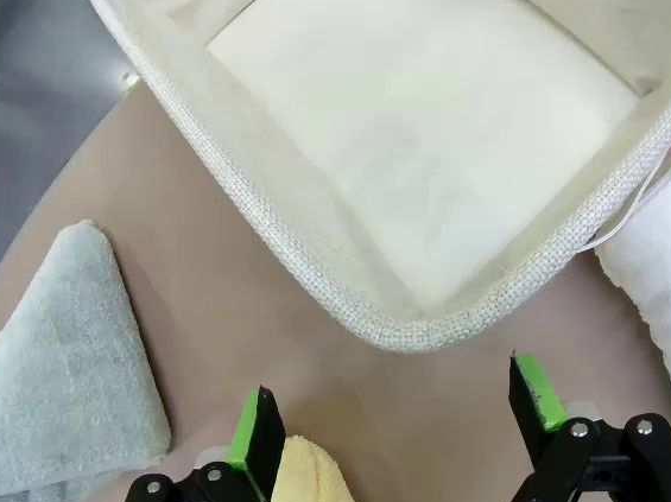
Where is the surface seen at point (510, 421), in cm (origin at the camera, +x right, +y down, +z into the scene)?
(10.0, 9.9, 22.1)

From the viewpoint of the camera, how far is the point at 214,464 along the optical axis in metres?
0.094

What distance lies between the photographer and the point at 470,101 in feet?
0.797

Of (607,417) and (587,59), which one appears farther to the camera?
(587,59)

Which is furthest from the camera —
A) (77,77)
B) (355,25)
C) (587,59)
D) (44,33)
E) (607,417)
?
(44,33)

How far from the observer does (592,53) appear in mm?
225

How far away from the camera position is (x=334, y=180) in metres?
0.258

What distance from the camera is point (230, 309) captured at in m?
0.270

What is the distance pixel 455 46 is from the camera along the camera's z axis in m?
0.249

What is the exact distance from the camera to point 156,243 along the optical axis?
0.951ft

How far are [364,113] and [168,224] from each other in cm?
15.5

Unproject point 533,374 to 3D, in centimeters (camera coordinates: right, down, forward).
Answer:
(5.6, 3.5, 10.9)

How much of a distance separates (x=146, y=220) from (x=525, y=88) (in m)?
0.273

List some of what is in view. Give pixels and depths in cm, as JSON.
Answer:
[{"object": "pale mint cone", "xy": [62, 363], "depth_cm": 20.5}]

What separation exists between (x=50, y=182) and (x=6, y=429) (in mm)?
1693

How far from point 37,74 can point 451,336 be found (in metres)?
2.317

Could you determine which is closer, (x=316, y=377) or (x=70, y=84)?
(x=316, y=377)

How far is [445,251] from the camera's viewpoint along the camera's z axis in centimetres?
23.7
